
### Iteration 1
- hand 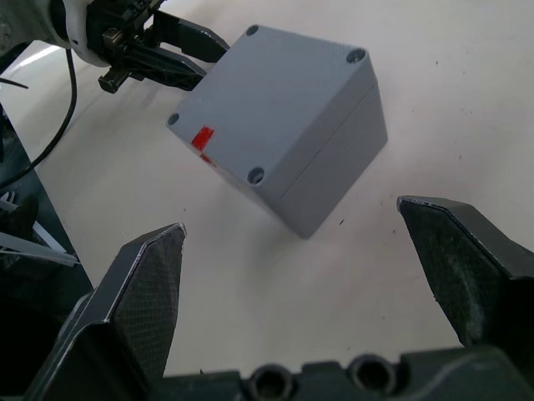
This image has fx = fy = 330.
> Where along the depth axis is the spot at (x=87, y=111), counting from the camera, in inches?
about 12.5 inches

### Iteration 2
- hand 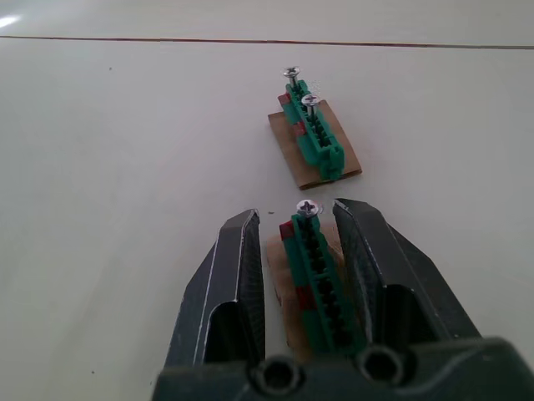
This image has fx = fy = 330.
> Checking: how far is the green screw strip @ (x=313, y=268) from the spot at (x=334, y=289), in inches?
about 0.3 inches
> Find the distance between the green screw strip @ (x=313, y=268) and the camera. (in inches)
about 3.6 inches
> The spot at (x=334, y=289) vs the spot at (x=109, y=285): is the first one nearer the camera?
yes

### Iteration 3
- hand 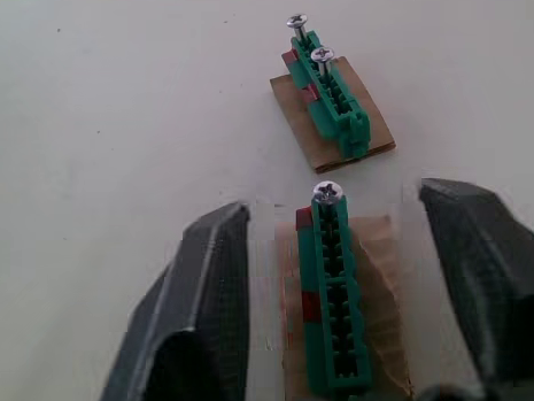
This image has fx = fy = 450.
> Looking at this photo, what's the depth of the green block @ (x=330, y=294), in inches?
about 3.6 inches
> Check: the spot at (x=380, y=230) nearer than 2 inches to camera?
no
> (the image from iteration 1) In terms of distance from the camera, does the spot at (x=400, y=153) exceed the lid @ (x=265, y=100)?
yes
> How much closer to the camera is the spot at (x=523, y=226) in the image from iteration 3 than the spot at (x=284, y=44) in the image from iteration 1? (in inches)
3.2 inches

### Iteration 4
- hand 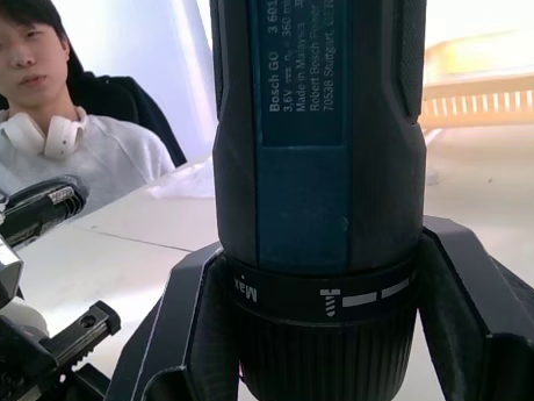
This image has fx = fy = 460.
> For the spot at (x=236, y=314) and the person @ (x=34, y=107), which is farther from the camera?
the person @ (x=34, y=107)
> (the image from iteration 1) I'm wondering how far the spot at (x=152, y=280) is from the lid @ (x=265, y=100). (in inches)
about 3.6 inches
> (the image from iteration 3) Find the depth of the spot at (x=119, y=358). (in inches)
about 2.6 inches
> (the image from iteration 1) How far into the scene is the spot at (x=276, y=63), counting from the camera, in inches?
about 5.8 inches
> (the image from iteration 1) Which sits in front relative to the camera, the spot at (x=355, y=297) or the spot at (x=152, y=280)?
the spot at (x=152, y=280)
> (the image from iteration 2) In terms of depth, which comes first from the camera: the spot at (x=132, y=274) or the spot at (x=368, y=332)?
the spot at (x=368, y=332)
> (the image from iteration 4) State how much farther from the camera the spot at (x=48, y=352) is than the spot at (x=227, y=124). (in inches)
about 3.1 inches
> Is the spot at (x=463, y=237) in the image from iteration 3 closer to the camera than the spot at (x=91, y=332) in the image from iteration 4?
yes
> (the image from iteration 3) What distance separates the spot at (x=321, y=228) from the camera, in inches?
about 4.0 inches
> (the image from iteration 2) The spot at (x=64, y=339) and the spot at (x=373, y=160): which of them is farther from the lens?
the spot at (x=373, y=160)
